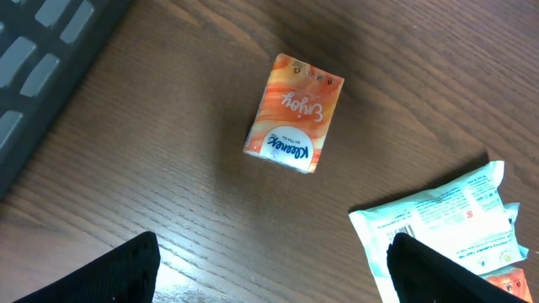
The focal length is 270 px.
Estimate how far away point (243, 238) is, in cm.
21.0
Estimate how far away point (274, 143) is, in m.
0.190
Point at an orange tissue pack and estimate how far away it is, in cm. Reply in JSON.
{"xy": [296, 108], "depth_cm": 19.3}
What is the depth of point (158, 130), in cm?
20.7
